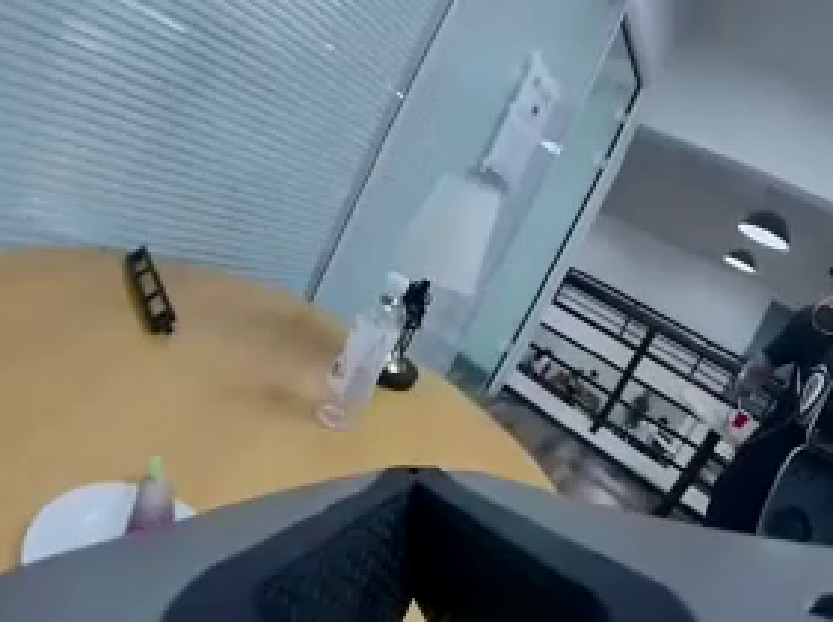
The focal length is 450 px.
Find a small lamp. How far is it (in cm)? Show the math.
Position in the image: (443, 250)
Edges: (399, 272), (473, 292)
Span in pixels = √((473 - 399)² + (292 - 272)²) = 77 px
Actual span ≈ 13.2 cm
Depth = focal length · actual span / span in pixels = 450 · 13.2 / 77 = 77.1 cm
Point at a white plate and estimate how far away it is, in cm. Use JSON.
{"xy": [93, 513], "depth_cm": 29.0}
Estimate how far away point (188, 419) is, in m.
0.47
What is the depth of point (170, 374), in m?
0.53
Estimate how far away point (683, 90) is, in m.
2.52
